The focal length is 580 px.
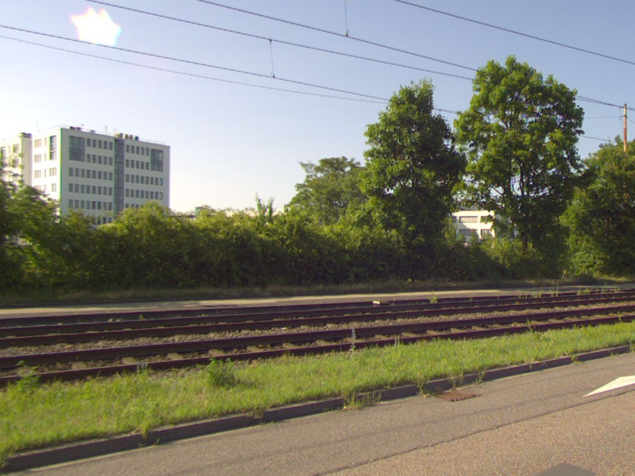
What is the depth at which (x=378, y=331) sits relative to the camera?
11.7m

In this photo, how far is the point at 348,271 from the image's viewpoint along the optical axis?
80.0 feet

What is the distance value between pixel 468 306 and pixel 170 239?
37.7 ft

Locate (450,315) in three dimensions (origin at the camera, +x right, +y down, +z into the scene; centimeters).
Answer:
(340, 194, 1449)

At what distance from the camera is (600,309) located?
15.2m

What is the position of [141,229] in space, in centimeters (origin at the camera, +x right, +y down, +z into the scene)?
(-587, -25, 2079)

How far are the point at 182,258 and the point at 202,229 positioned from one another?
4.42 feet

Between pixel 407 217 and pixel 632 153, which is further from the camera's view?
pixel 632 153

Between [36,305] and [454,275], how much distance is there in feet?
57.4

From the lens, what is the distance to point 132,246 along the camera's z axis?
2065 centimetres

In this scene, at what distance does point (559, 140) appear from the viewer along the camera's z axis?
2760cm

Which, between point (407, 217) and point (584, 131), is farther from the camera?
point (584, 131)

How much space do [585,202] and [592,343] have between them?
28.5 metres

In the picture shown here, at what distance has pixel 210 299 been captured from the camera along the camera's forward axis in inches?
817

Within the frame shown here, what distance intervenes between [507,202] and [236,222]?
14809 millimetres

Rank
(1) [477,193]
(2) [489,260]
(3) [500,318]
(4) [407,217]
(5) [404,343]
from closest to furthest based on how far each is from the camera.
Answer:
(5) [404,343]
(3) [500,318]
(4) [407,217]
(2) [489,260]
(1) [477,193]

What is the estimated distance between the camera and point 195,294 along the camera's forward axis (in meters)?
20.7

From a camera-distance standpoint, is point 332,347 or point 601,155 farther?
point 601,155

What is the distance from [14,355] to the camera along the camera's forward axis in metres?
9.71

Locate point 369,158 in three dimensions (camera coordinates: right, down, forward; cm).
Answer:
(239, -347, 2611)

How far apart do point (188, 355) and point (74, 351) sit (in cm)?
161

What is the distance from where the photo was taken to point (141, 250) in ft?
68.2

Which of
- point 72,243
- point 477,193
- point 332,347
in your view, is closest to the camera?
point 332,347
